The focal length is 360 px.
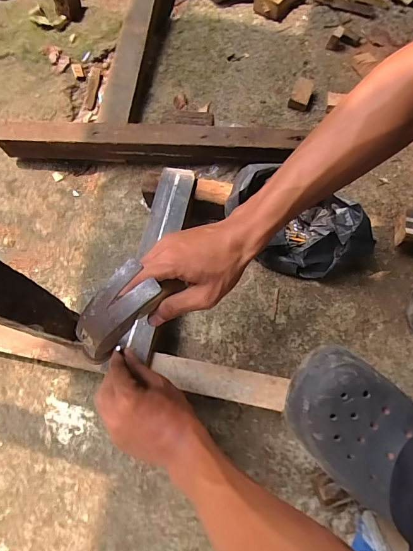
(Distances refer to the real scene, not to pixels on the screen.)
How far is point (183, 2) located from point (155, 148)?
0.497 m

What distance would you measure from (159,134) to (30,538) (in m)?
0.571

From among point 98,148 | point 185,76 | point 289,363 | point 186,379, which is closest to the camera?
point 186,379

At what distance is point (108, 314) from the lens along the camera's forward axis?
0.950 ft

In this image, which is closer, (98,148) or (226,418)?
(226,418)

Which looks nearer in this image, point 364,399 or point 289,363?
point 364,399

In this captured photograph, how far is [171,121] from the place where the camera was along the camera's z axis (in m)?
0.622

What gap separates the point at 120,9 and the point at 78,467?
907mm

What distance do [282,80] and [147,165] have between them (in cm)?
34.1

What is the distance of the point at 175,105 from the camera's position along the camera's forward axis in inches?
26.69

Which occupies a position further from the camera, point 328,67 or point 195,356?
point 328,67

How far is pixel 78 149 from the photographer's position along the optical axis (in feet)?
1.951

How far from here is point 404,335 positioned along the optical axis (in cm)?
53.6

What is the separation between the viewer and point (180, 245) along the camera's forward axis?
332 mm

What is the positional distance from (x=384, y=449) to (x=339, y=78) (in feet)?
2.220

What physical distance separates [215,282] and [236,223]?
6.2cm

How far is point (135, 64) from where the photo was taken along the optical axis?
0.662 meters

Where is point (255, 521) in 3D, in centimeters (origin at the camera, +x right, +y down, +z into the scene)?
(3.3, 16.1, 26.2)

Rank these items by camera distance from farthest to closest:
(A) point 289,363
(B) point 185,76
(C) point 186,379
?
(B) point 185,76 > (A) point 289,363 > (C) point 186,379

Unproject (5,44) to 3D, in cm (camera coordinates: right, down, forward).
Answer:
(-44.2, -51.0, 74.8)

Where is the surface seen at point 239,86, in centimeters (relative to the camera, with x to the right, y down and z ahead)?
(6.7, -38.9, 69.2)

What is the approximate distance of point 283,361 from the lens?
20.79 inches

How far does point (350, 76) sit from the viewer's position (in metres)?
0.703
